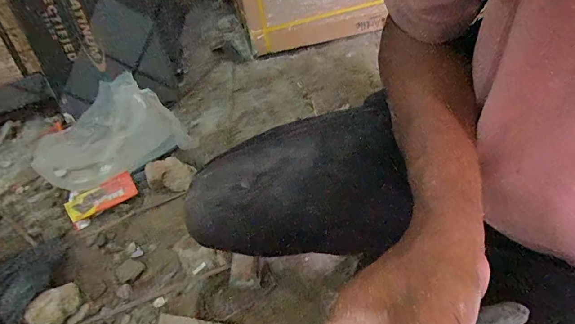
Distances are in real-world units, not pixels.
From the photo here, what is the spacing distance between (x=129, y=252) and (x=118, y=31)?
1.700 ft

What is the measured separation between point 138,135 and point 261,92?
329mm

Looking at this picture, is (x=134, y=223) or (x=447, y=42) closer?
(x=447, y=42)

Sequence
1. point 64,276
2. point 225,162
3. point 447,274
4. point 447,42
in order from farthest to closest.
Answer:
point 64,276, point 225,162, point 447,42, point 447,274

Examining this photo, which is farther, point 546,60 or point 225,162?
point 225,162

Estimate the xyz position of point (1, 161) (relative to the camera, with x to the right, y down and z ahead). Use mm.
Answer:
(-650, -1, 835)

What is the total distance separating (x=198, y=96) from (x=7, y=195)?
1.517 ft

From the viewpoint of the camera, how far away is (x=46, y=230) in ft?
2.361

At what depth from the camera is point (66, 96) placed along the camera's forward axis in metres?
0.856

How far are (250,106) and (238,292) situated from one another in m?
0.468

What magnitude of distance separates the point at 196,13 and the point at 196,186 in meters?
0.719

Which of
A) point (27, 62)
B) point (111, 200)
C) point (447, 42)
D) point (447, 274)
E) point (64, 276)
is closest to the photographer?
point (447, 274)

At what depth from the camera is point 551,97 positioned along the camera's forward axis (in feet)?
0.717

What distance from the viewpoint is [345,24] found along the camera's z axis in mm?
1007

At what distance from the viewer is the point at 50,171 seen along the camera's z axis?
0.767m

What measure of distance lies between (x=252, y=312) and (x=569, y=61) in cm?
54.6

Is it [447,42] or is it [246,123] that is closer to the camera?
[447,42]

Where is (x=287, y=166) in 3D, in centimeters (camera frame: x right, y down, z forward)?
(0.0, 0.6, 44.4)

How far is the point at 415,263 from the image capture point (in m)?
0.201

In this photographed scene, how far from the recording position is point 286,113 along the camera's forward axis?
2.980 ft

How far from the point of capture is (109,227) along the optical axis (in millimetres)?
705

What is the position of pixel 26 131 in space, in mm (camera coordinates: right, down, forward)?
(-628, -73, 884)

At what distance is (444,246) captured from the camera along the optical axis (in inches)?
7.89
